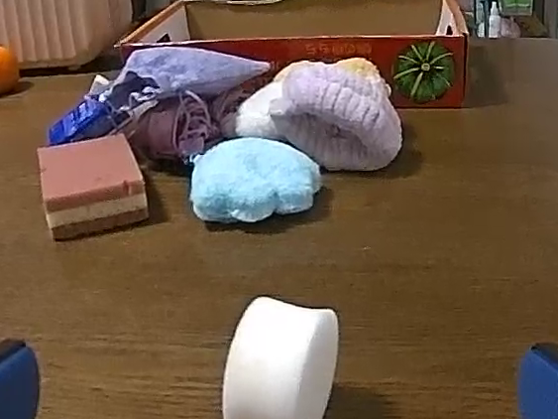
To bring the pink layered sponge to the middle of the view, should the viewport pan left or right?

left

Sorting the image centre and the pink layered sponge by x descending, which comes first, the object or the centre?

the centre

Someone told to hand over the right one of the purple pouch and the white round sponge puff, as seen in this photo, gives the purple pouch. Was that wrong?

yes

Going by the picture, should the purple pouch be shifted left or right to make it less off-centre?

right

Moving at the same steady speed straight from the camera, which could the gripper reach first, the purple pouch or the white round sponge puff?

the white round sponge puff

